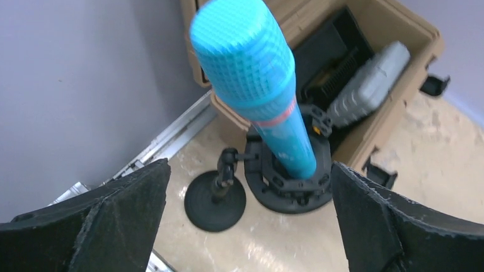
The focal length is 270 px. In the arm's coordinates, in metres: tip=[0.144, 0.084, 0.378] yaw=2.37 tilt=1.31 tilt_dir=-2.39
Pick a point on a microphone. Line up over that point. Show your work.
Microphone: at (243, 53)
Where the gripper would land: (219, 229)
Gap right in the image ≈ -0.012 m, ignoring height (the point only appears right of the landing spot because of the viewpoint)
Gap up in the image ≈ 0.028 m
Image right, in the arm's axes = (cos(yaw), sin(yaw)) = (cos(2.37), sin(2.37)) = (-0.717, 0.697)
Image up, in the arm's axes = (-sin(yaw), cos(yaw)) = (-0.697, -0.717)
Move = gap right * image right + gap up * image up = -0.012 * (-0.717, 0.697) + 0.028 * (-0.697, -0.717) = (-0.011, -0.028) m
New position = tip + move = (0.144, 0.084) + (-0.011, -0.028) = (0.133, 0.056) m
Length of the move = sqrt((-0.011)^2 + (-0.028)^2) = 0.030 m
Lined up already (within 0.02 m)? 0.030 >= 0.02, so no
